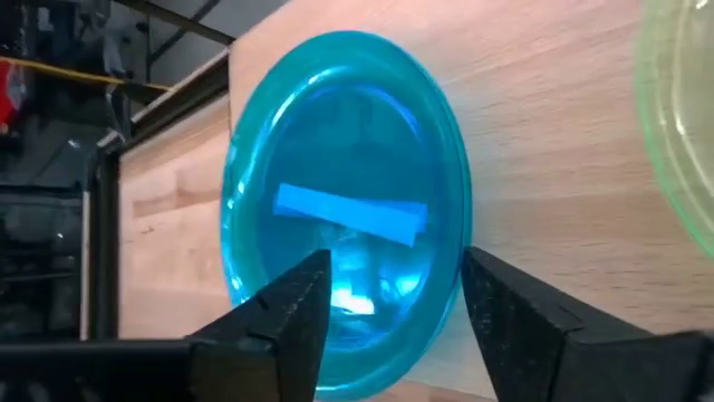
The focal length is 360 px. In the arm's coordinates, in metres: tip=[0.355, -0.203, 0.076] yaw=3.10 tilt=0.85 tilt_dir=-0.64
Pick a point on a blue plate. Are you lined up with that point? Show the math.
Blue plate: pixel (346, 134)
Going straight down, the gripper lands at: (448, 258)
Error right in the picture ≈ -0.051 m
Error up in the picture ≈ 0.054 m
Picture right, in the arm's axes = (cos(yaw), sin(yaw)) = (cos(3.10), sin(3.10)) = (-0.999, 0.042)
Picture up, in the arm's axes = (-sin(yaw), cos(yaw)) = (-0.042, -0.999)
Move = error right * picture right + error up * picture up = -0.051 * (-0.999, 0.042) + 0.054 * (-0.042, -0.999) = (0.049, -0.056) m
New position = tip + move = (0.355, -0.203) + (0.049, -0.056) = (0.404, -0.259) m
Length of the move = sqrt(0.049^2 + (-0.056)^2) = 0.074 m
Lined up (within 0.02 m)? 0.074 >= 0.02, so no
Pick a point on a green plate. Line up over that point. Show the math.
Green plate: pixel (681, 133)
Going straight down, the gripper lands at: (448, 258)
Error right in the picture ≈ 0.065 m
Error up in the picture ≈ 0.036 m
Picture right, in the arm's axes = (cos(yaw), sin(yaw)) = (cos(3.10), sin(3.10)) = (-0.999, 0.042)
Picture up, in the arm's axes = (-sin(yaw), cos(yaw)) = (-0.042, -0.999)
Move = error right * picture right + error up * picture up = 0.065 * (-0.999, 0.042) + 0.036 * (-0.042, -0.999) = (-0.066, -0.033) m
New position = tip + move = (0.355, -0.203) + (-0.066, -0.033) = (0.289, -0.236) m
Length of the move = sqrt((-0.066)^2 + (-0.033)^2) = 0.074 m
Lined up before moving (within 0.02 m)? 0.074 >= 0.02, so no
